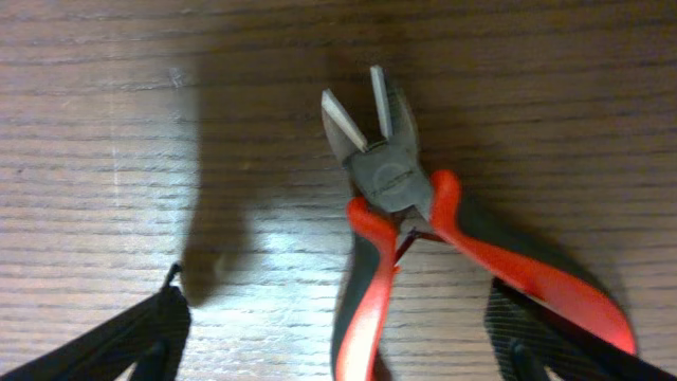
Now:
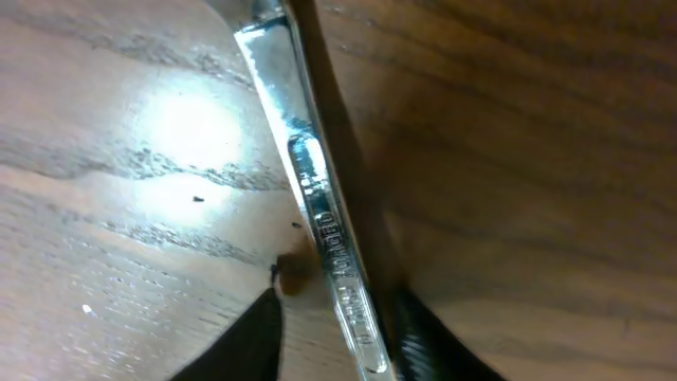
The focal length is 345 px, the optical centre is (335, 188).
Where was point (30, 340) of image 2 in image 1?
[123, 196]
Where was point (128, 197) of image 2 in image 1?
out of view
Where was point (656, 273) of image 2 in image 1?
out of view
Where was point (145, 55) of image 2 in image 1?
out of view
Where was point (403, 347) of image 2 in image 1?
on the gripper
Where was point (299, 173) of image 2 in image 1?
out of view
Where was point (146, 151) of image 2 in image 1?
out of view
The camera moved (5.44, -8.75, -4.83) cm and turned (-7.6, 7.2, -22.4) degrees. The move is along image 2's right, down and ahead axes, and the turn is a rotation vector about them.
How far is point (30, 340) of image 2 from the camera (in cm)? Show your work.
Same point in image 1: (123, 196)
Lens distortion: small
Corrected for the turn = (123, 196) rotated by (7.6, -7.2, 22.4) degrees = (77, 50)
Disparity in y = 50 - 340 = -290 px
Pixels from centre = 50 - 188 = -138 px
Depth = (focal length * move down - pixels from centre * move ahead) / disparity = (345 * (-8.75) - (-138) * (-4.83)) / (-290) = (-3018.75 - 666.54) / (-290) = -3685.29 / (-290) = 12.7 cm
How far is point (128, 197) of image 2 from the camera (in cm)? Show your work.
Same point in image 1: out of view, so can't triangulate
Estimated depth: about 8.7 cm
